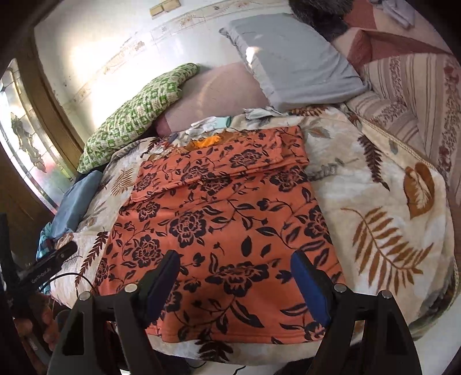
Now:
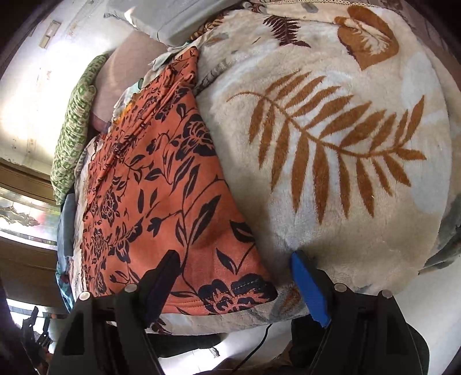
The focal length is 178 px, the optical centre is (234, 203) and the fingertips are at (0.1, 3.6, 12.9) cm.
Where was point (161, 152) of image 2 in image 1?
[282, 218]
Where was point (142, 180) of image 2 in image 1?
[252, 229]
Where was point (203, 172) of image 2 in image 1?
[331, 254]
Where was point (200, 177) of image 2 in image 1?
[330, 257]
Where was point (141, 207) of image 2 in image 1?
[247, 252]
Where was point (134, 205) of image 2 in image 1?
[235, 246]
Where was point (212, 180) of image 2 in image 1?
[336, 261]
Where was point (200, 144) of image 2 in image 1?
[326, 233]
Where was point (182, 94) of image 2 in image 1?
[304, 179]
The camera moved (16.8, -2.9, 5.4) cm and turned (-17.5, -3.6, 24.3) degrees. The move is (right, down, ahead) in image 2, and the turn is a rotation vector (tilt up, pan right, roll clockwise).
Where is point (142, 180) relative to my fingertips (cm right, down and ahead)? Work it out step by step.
Match in image 1: (252, 229)
Lens distortion: too large to triangulate
Depth by eye ≈ 21.6 cm
Right of the camera ≈ -12.4 cm
Down from the camera ≈ -3.1 cm
Offset = (right, down, depth) - fingertips = (-12.4, -3.1, 21.6) - (0.1, 3.6, 12.9) = (-12.5, -6.7, 8.7) cm
Would the fingertips close on that exact spot? no
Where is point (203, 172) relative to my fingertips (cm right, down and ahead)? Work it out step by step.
Match in image 1: (331, 254)
Lens distortion: too large to triangulate
Depth by eye ≈ 14.0 cm
Right of the camera = (x - centre x) × depth / focal length = (203 - 234) × 14.0 / 178 = -2.4 cm
Down from the camera = (y - centre y) × depth / focal length = (172 - 203) × 14.0 / 178 = -2.4 cm
Offset = (right, down, depth) - fingertips = (-2.4, -2.4, 14.0) - (0.1, 3.6, 12.9) = (-2.5, -6.0, 1.1) cm
Would the fingertips close on that exact spot? no
